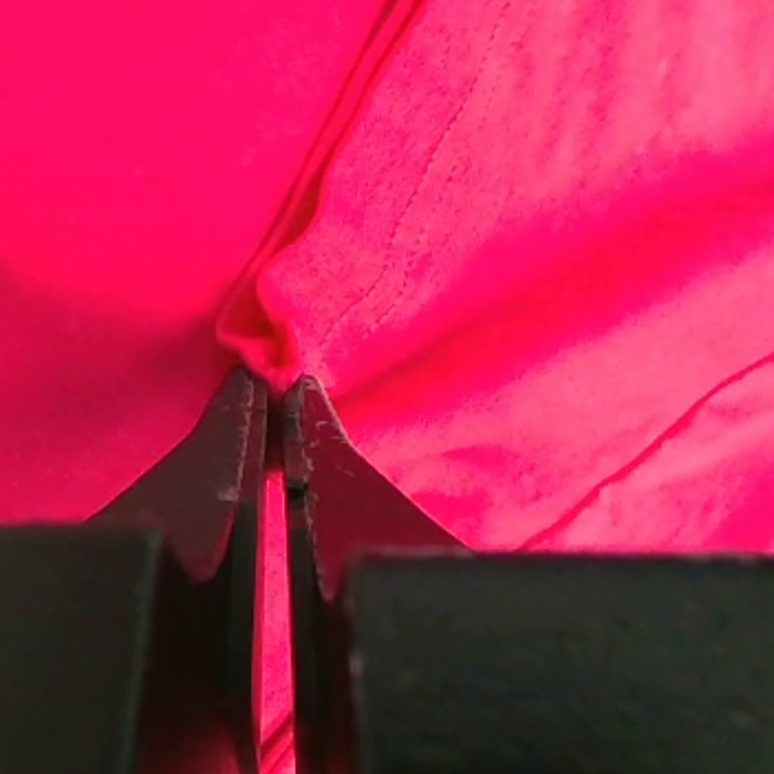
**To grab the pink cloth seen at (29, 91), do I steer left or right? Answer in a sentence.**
In the photo, the pink cloth seen at (29, 91) is found to the left of the gripper.

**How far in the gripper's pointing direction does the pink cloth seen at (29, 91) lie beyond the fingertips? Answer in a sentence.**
Along the gripper's pointing direction, the pink cloth seen at (29, 91) lies ahead of the fingertips by 2.5 centimetres.

